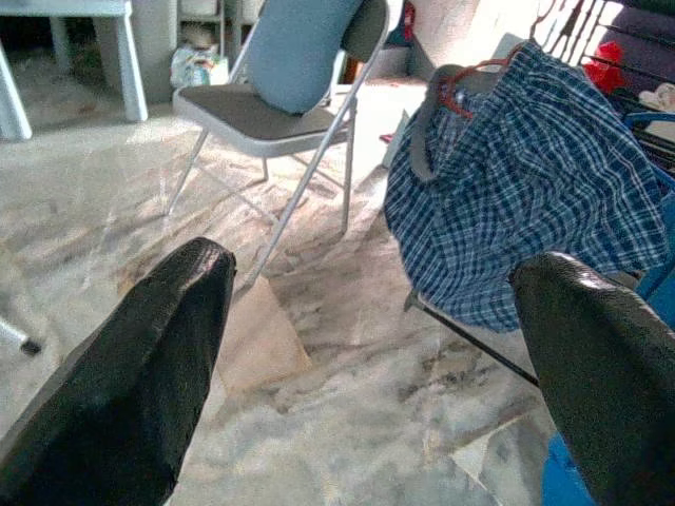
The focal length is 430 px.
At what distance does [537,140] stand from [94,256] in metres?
1.04

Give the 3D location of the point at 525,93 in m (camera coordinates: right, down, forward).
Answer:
(0.208, -0.173, 0.473)

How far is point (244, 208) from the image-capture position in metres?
1.35

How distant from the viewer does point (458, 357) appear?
1040mm

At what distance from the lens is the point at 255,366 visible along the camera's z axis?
91.9 cm

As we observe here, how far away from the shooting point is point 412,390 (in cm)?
94.4

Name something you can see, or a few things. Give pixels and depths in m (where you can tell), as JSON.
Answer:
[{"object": "red hanger", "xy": [498, 62]}, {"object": "blue checked shirt", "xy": [522, 183], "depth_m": 0.486}]

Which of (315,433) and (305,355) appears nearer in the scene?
(315,433)

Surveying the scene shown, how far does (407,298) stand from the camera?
3.751ft

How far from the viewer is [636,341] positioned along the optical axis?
6.5 centimetres

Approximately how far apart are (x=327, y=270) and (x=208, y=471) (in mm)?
596

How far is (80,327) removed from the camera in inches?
35.92

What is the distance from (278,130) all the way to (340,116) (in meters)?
0.16

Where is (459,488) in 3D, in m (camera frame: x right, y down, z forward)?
(0.227, 0.450, 0.799)

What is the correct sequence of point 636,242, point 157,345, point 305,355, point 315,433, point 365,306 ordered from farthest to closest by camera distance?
1. point 365,306
2. point 305,355
3. point 315,433
4. point 636,242
5. point 157,345

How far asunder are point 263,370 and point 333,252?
45.1cm

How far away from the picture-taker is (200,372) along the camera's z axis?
3.18 inches

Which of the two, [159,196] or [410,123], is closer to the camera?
[410,123]
